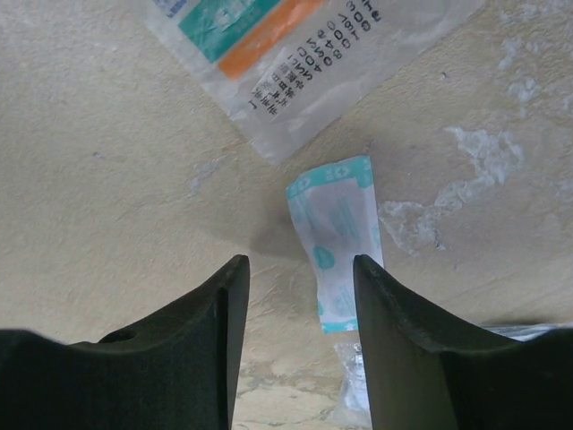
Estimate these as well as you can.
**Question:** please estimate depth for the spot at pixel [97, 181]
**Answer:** 5.6 in.

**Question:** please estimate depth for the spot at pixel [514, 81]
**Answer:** 4.6 in.

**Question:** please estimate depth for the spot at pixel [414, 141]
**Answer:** 5.1 in.

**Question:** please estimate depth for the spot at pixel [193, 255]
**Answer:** 6.4 in.

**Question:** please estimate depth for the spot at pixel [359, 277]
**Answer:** 5.2 in.

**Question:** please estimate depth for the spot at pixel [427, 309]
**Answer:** 3.5 in.

